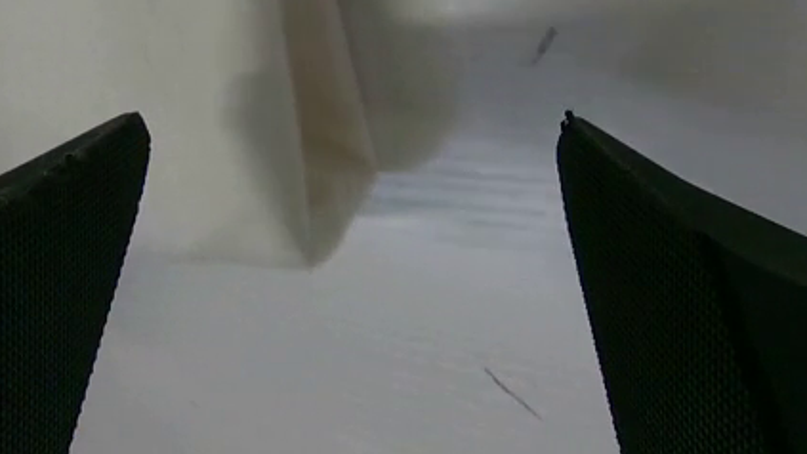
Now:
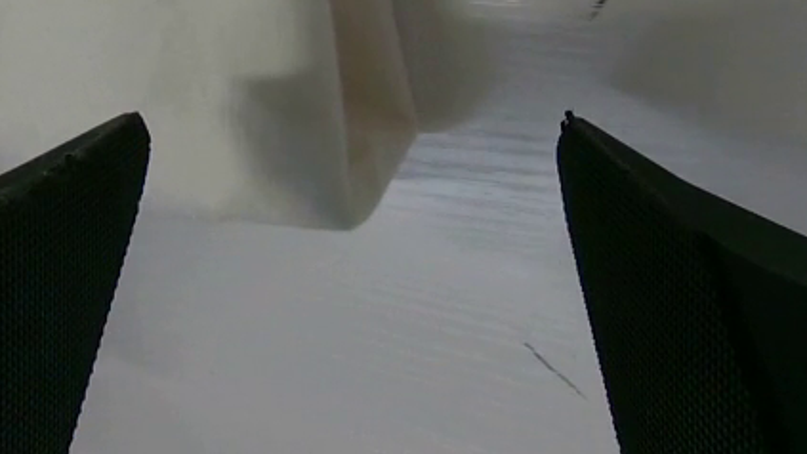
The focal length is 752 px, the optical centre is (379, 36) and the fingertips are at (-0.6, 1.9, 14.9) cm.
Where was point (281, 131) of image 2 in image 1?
[250, 176]
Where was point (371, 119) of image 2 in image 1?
[334, 160]
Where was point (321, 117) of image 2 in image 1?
[283, 158]
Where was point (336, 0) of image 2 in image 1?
[293, 53]
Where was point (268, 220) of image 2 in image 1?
[236, 259]
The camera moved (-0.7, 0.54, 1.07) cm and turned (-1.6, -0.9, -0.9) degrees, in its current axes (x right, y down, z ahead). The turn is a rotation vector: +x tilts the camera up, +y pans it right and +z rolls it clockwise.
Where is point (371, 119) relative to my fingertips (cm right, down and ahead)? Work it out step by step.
Same point in image 1: (334, 160)
Lens distortion: small
Without the rotation = (334, 160) rotated by (1.6, 0.9, 0.9) degrees = (344, 138)
Shift in x = 344 − 371 = -27 px
Pixels from centre = 344 − 379 = -35 px
Depth = (focal length × move right − pixels from centre × move ahead) / shift = (752 × (-0.7) − (-35) × 1.07) / (-27) = (-526.4 − (-37.45)) / (-27) = -488.95 / (-27) = 18.1 cm
Right of the camera = (x − centre x) × depth / focal length = (371 − 379) × 18.1 / 752 = -0.2 cm
Down from the camera = (y − centre y) × depth / focal length = (119 − 36) × 18.1 / 752 = 2.0 cm
Offset = (right, down, depth) − fingertips = (-0.2, 2.0, 18.1) − (-0.6, 1.9, 14.9) = (0.4, 0.1, 3.2) cm
Between the fingers? no
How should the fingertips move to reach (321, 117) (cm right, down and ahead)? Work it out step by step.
Same point in image 1: (283, 158)
Lens distortion: small
Without the rotation = (283, 158) rotated by (1.6, 0.9, 0.9) degrees = (294, 135)
Shift in x = 294 − 321 = -27 px
Pixels from centre = 294 − 379 = -85 px
Depth = (focal length × move right − pixels from centre × move ahead) / shift = (752 × (-0.7) − (-85) × 1.07) / (-27) = (-526.4 − (-90.95)) / (-27) = -435.45 / (-27) = 16.1 cm
Right of the camera = (x − centre x) × depth / focal length = (321 − 379) × 16.1 / 752 = -1.2 cm
Down from the camera = (y − centre y) × depth / focal length = (117 − 36) × 16.1 / 752 = 1.7 cm
Offset = (right, down, depth) − fingertips = (-1.2, 1.7, 16.1) − (-0.6, 1.9, 14.9) = (-0.6, -0.2, 1.2) cm
Between the fingers? maybe
